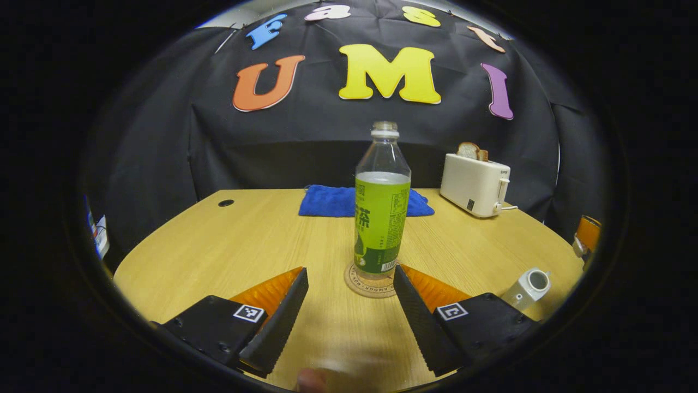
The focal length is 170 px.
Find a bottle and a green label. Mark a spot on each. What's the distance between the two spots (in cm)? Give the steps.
Bottle: pixel (384, 173), depth ≈ 14.5 cm
Green label: pixel (381, 198), depth ≈ 14.9 cm
Difference across the image ≈ 2.4 cm
Depth difference = 14.9 - 14.5 = 0.4 cm
Straight-line distance = √(difference across the image² + depth difference²) = √(2.4² + 0.4²) = 2.4 cm
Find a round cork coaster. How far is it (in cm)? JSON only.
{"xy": [372, 288], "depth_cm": 17.8}
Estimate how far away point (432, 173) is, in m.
0.529
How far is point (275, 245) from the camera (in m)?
0.260
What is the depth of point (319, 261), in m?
0.231
